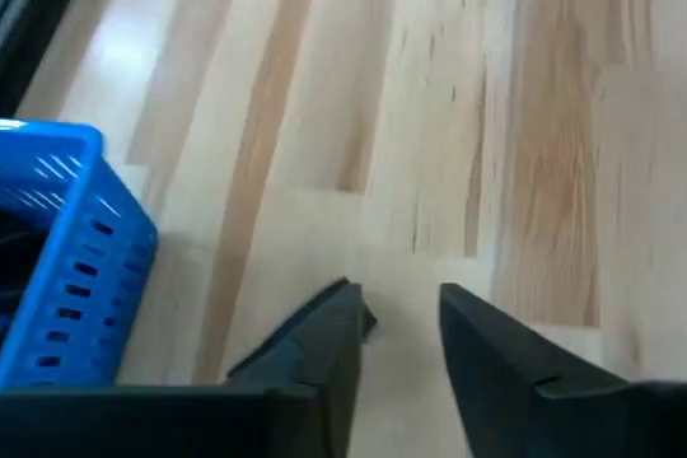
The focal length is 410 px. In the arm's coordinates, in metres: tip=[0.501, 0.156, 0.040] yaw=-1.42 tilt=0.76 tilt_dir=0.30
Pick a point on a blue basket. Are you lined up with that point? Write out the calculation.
Blue basket: pixel (32, 166)
Going straight down, the gripper lands at: (413, 331)
Offset right in the image ≈ -0.127 m
Offset up in the image ≈ 0.052 m
Image right, in the arm's axes = (cos(yaw), sin(yaw)) = (cos(-1.42), sin(-1.42)) = (0.150, -0.989)
Image up, in the arm's axes = (-sin(yaw), cos(yaw)) = (0.989, 0.150)
Move = offset right · image right + offset up · image up = -0.127 · (0.150, -0.989) + 0.052 · (0.989, 0.150) = (0.032, 0.133) m
Goal = tip + move = (0.501, 0.156) + (0.032, 0.133) = (0.533, 0.289) m
Distance to move = √(0.032² + 0.133²) = 0.137 m
Lined up (within 0.02 m)? 0.137 ≥ 0.02, so no
